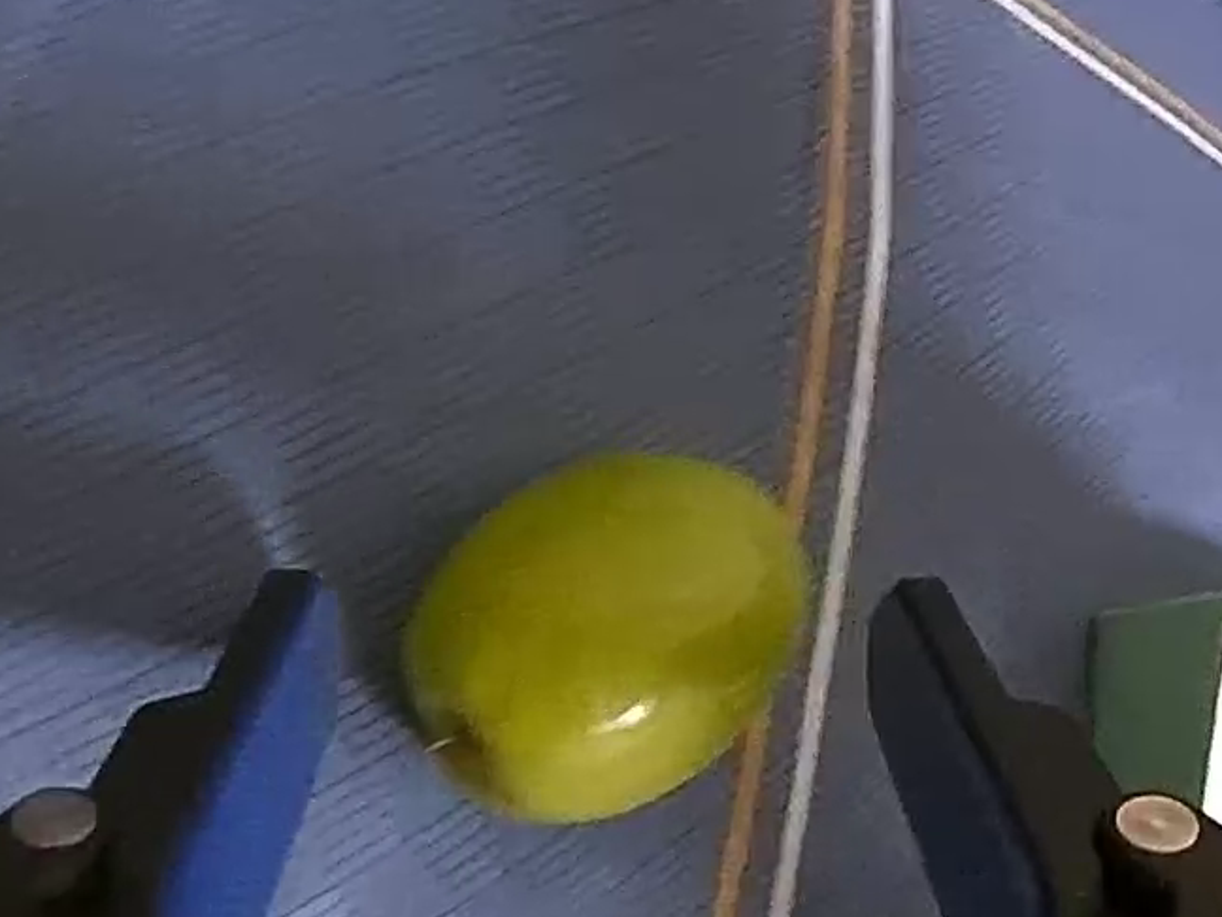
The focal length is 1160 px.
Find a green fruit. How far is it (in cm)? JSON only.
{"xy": [604, 633], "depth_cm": 11.5}
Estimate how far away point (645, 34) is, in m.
0.184
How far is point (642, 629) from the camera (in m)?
0.117
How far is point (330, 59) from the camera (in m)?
0.154
